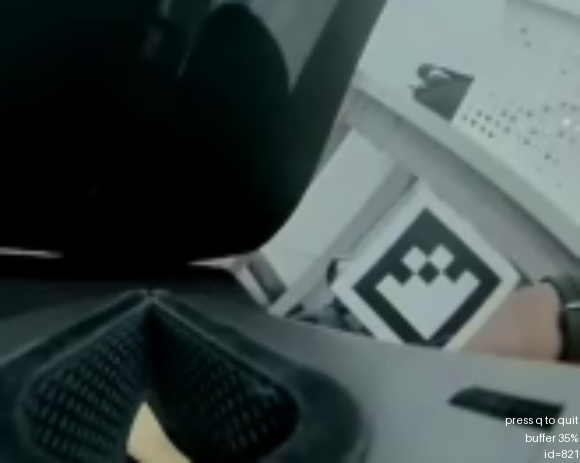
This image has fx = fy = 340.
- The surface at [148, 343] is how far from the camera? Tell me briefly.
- Close to 106 millimeters.
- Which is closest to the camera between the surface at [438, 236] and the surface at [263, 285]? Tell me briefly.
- It looks like the surface at [438, 236] is nearer.
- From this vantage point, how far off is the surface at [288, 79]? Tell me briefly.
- The camera is 311 millimeters from the surface at [288, 79].
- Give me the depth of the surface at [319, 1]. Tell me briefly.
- The depth is 294 millimeters.
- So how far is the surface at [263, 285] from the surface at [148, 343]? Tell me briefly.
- Just about 1237 millimeters.
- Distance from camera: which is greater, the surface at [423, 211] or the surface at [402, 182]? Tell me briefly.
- The surface at [402, 182].
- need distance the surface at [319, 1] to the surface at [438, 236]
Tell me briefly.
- Just about 337 millimeters.
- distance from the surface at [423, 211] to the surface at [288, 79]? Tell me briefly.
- About 284 millimeters apart.
